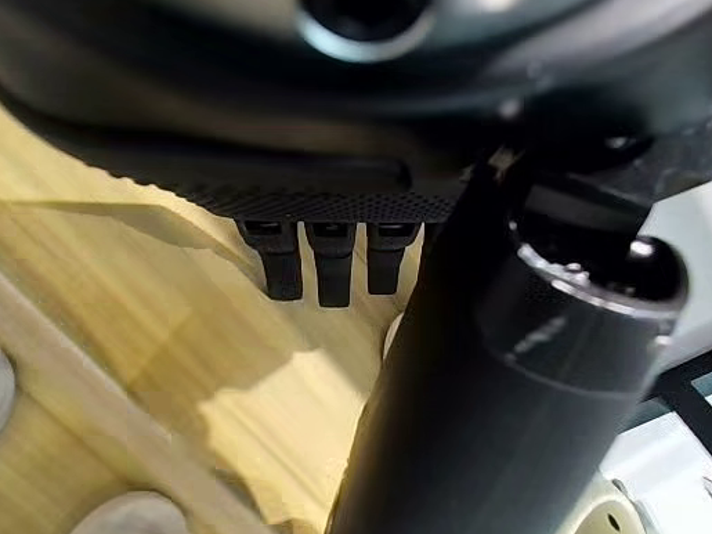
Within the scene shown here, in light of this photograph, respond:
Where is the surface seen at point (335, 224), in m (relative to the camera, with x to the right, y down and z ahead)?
(-0.006, -0.012, 0.119)

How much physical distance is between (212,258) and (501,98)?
12.2 cm

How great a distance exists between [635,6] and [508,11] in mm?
12

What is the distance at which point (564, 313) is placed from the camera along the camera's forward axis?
1.67 inches

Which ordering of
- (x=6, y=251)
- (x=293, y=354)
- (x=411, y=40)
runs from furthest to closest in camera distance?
(x=293, y=354), (x=6, y=251), (x=411, y=40)

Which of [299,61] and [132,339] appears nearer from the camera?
[299,61]

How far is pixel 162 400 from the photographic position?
0.365ft

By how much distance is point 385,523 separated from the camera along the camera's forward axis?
0.194 feet

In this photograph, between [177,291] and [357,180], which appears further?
[177,291]

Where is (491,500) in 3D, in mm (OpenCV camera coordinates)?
(17, 30, 51)

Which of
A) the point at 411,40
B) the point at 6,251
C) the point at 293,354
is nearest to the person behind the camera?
the point at 411,40

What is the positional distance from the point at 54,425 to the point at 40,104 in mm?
419

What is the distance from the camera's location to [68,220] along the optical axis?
0.376 ft

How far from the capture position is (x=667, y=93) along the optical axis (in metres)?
0.05

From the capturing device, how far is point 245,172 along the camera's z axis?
63 mm

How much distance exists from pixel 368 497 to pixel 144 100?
62 millimetres

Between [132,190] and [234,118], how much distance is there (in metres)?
0.10

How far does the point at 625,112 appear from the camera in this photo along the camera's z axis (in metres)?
0.05

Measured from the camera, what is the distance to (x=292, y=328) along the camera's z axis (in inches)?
6.56

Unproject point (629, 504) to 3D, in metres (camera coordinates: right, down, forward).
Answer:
(0.161, 0.140, 0.232)

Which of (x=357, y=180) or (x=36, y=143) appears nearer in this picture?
(x=357, y=180)

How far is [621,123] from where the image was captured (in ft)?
0.17
